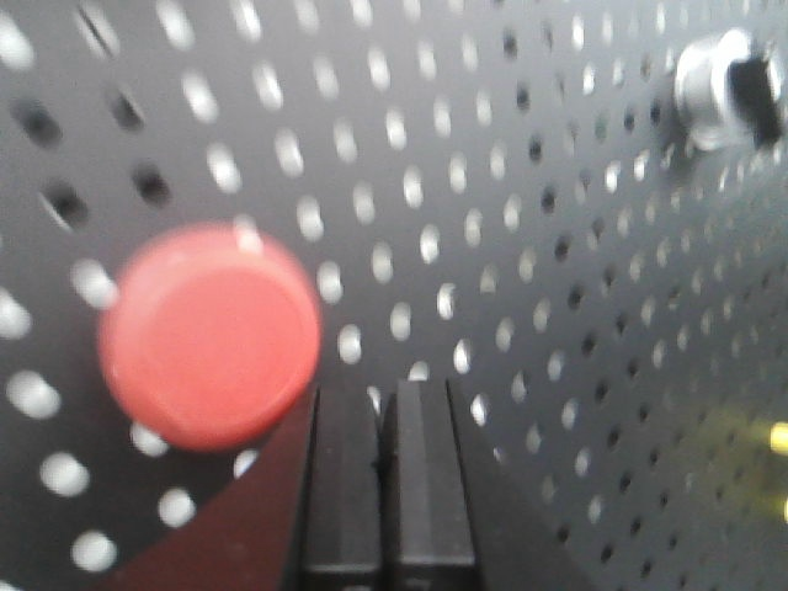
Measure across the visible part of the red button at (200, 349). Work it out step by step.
True size ≈ 4.8 cm
Endpoints: (150, 428), (272, 239)
Size in pixels = √((272 − 150)² + (428 − 239)²) = 225 px
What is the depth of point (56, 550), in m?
0.117
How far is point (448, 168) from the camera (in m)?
0.169
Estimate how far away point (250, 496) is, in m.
0.075
